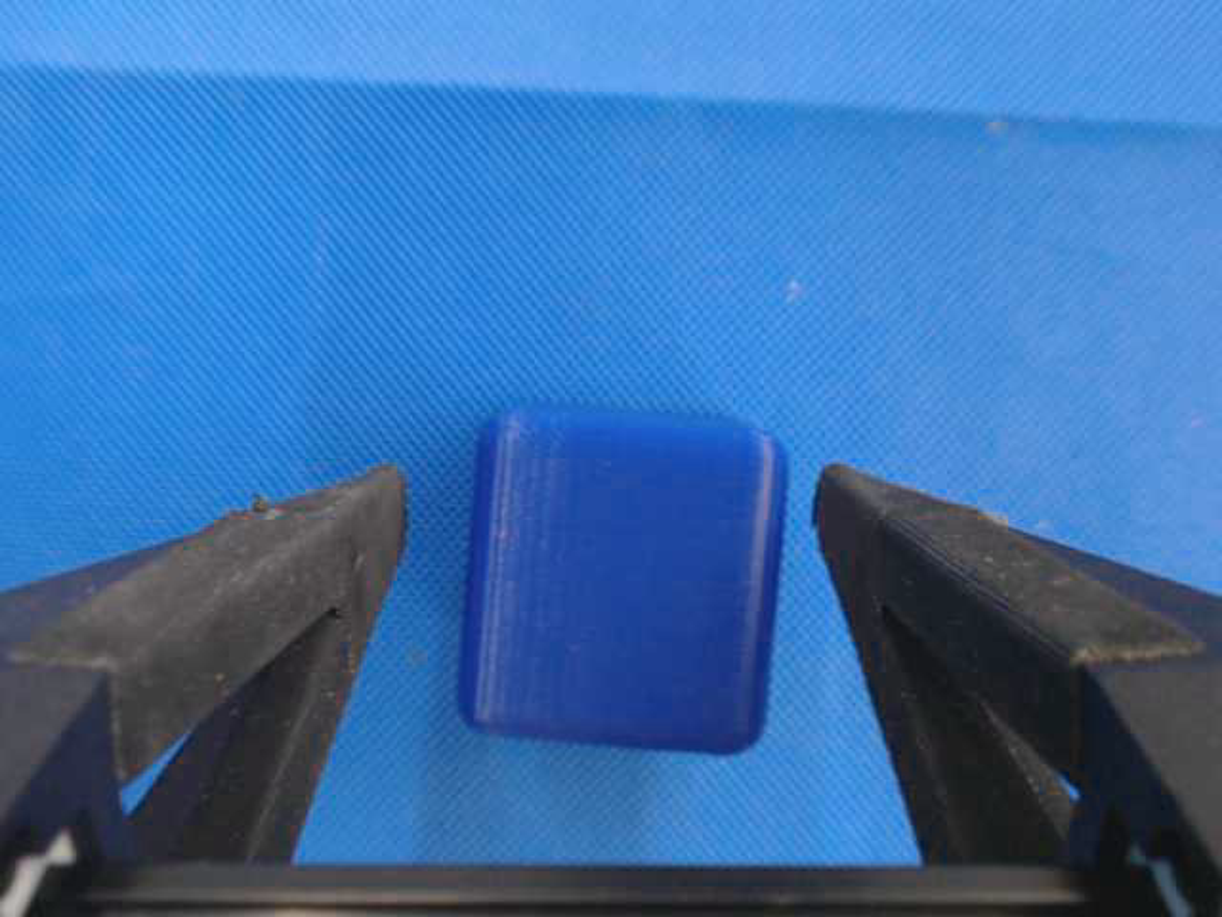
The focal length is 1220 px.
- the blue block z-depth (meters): 0.136
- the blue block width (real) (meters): 0.035
